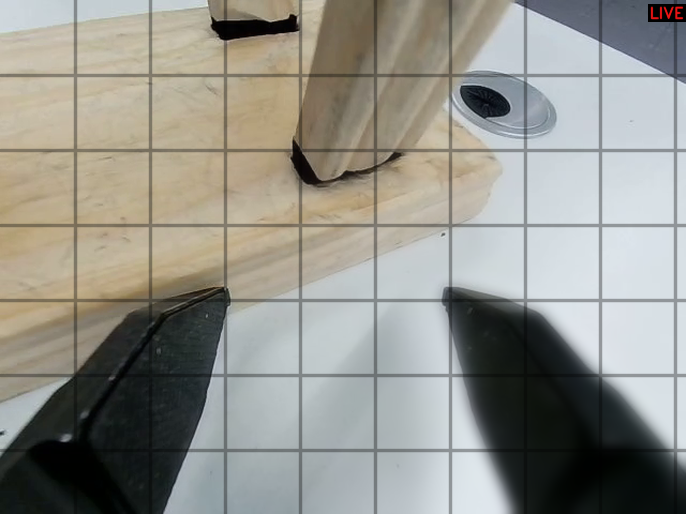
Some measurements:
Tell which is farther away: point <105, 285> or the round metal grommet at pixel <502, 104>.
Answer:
When point <105, 285> and the round metal grommet at pixel <502, 104> are compared by camera distance, the farther is the round metal grommet at pixel <502, 104>.
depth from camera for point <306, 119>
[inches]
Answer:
Measured from the camera, point <306, 119> is 4.1 inches away.
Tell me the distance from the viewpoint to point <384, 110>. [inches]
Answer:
Measured from the camera, point <384, 110> is 3.8 inches away.
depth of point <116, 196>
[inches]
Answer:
Point <116, 196> has a depth from the camera of 4.0 inches.
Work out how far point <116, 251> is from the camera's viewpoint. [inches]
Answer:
Along the camera's viewing axis, point <116, 251> is 3.6 inches out.
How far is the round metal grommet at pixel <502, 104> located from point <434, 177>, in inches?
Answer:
Between the round metal grommet at pixel <502, 104> and point <434, 177>, the distance is 4.7 inches.
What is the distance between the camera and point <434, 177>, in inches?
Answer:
The z-distance from the camera to point <434, 177> is 5.0 inches.
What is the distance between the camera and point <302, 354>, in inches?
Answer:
The depth of point <302, 354> is 4.3 inches.
